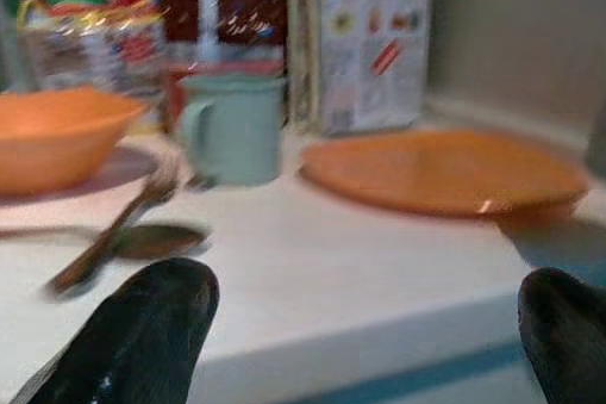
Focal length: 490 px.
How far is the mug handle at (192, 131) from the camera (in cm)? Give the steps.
Actual size ≈ 4.3 cm
Edges: (190, 154), (196, 97)
Size in the image = sqrt((196 - 190)^2 + (154 - 97)^2) = 57 px
Depth = focal length * actual size / size in the image = 490 * 4.3 / 57 = 37.0 cm
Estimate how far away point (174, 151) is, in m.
0.484
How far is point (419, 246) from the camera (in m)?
0.304
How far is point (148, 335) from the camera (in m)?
0.070
